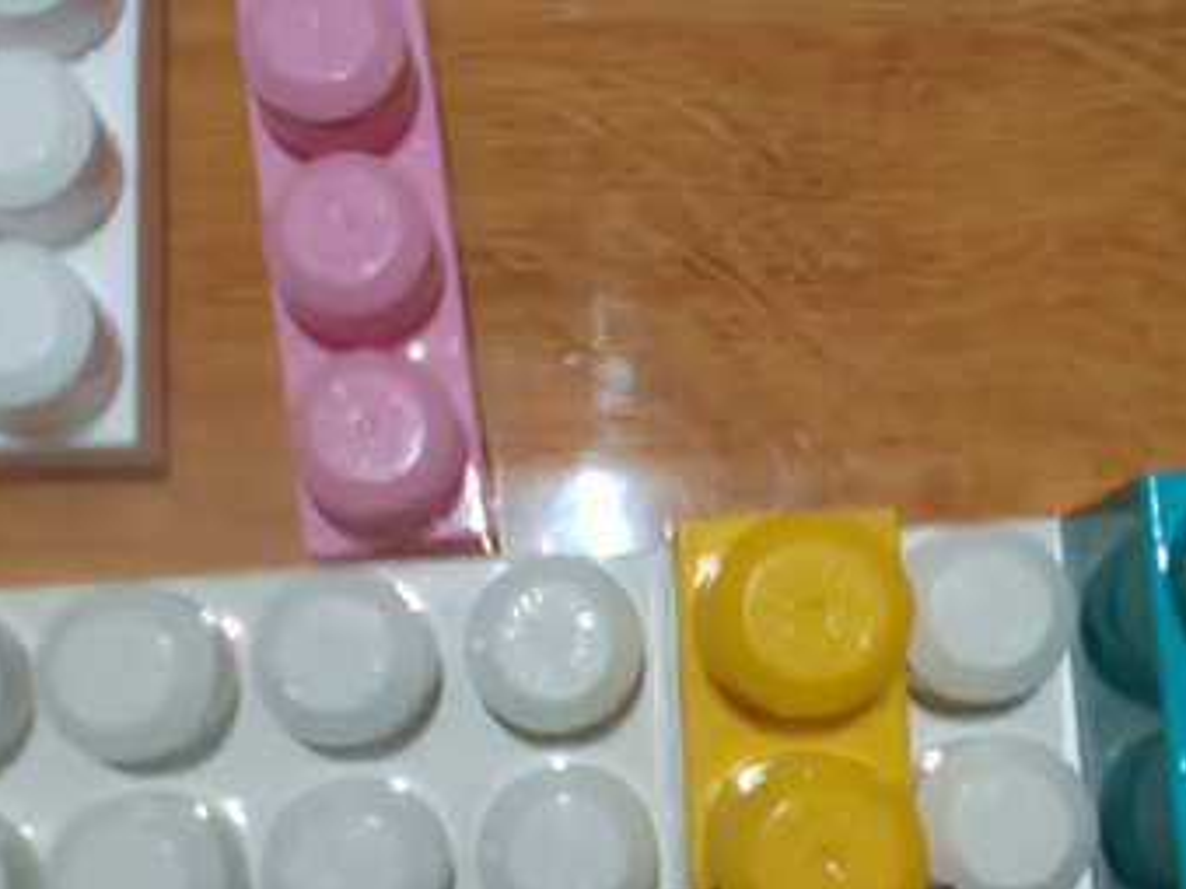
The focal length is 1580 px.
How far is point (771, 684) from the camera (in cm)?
19.4
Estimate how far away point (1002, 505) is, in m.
0.271
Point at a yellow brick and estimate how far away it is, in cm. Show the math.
Location: (795, 607)
Edges: (688, 773), (908, 761)
Size in pixels = √((908 − 688)² + (773 − 761)²) = 220 px
Real size ≈ 2.8 cm
Distance from the camera = focal length × real size / size in pixels = 1580 × 2.8 / 220 = 20.1 cm
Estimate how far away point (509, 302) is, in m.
0.278
